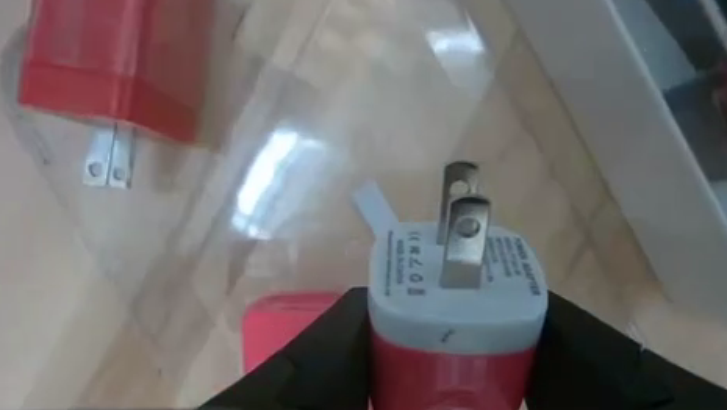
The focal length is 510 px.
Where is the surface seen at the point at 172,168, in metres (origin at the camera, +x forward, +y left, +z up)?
(0.170, 0.062, 0.012)

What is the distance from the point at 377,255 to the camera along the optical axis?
0.09 meters

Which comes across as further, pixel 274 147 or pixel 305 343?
pixel 274 147

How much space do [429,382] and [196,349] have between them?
11.0cm

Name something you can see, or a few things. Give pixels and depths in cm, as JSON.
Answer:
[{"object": "red plug adapter", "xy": [455, 345], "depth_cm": 7.8}]

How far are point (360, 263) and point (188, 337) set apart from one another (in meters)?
0.06

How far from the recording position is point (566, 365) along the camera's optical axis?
0.07 metres

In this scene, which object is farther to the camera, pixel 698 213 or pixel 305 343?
pixel 698 213

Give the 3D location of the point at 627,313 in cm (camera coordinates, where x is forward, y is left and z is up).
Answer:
(17.0, -9.3, -3.8)

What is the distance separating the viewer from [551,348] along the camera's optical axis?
3.16 inches

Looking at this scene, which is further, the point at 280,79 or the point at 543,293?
the point at 280,79

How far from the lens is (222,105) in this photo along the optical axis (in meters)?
0.17

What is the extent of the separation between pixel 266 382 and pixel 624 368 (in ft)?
0.16

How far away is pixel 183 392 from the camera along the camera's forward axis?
6.62 inches

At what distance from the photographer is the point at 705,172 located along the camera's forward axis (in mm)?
168

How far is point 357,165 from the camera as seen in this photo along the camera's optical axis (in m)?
0.17

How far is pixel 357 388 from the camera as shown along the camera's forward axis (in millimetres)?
81

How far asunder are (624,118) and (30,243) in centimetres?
18.7
